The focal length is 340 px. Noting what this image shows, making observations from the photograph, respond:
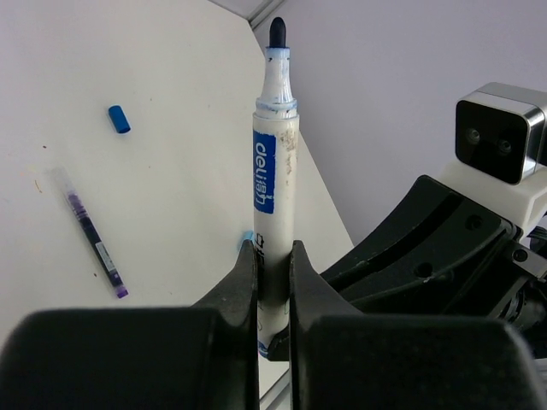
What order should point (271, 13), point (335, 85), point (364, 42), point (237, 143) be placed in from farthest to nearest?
point (271, 13), point (335, 85), point (364, 42), point (237, 143)

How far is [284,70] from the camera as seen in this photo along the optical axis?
0.095 m

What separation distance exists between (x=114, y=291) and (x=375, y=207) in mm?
625

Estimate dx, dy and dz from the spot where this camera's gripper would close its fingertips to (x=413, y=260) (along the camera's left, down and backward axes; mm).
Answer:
(-66, 8, -11)

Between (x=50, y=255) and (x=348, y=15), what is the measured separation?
0.764 m

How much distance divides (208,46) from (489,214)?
62.5cm

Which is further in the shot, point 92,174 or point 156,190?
point 156,190

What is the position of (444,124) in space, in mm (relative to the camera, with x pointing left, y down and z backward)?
(-348, -172, -697)

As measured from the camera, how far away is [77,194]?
334mm

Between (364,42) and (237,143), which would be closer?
(237,143)

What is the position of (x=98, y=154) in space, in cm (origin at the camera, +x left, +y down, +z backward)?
(20.0, -5.8, -37.0)

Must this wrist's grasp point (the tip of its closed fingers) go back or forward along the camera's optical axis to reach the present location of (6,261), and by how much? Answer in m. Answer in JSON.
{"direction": "forward", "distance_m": 0.119}

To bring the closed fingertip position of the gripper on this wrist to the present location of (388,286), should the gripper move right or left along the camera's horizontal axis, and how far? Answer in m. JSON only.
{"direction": "right", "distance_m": 0.052}

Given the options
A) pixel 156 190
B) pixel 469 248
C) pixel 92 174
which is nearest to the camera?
pixel 469 248

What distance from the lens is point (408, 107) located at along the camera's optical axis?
0.729 meters

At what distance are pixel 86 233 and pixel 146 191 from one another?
93 millimetres

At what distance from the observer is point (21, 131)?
1.039 feet

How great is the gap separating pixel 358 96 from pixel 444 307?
0.704 metres

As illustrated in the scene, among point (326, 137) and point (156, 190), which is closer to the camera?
point (156, 190)

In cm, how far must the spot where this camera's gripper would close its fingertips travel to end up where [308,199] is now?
55.2

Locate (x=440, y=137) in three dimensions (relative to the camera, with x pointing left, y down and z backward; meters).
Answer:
(-0.343, -0.147, -0.705)

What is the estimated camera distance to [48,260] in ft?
0.955

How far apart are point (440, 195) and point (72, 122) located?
0.370 metres

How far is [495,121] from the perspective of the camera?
0.162 meters

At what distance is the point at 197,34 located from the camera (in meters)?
0.631

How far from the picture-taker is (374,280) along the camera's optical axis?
0.519 feet

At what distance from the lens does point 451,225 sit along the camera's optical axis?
6.44 inches
